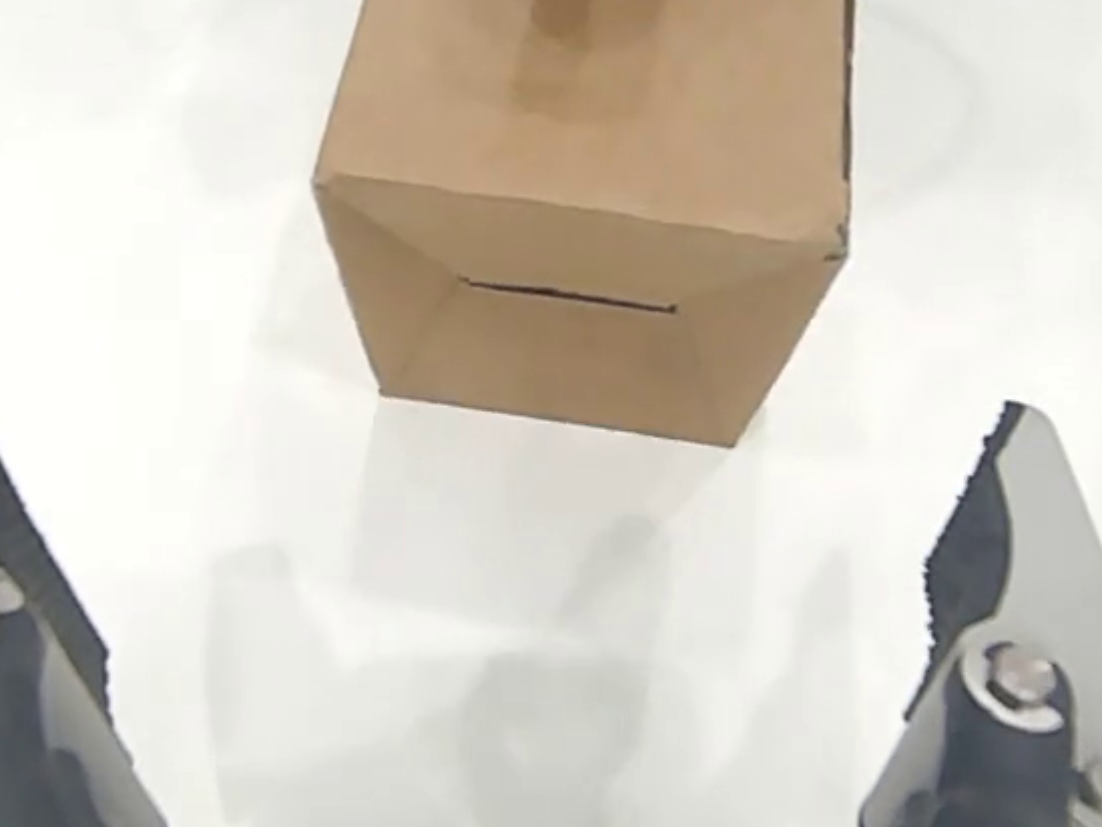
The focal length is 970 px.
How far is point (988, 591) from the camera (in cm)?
9.6
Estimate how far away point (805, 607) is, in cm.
19.6
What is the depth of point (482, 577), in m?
0.199
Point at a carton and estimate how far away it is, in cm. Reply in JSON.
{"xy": [601, 137], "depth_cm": 15.0}
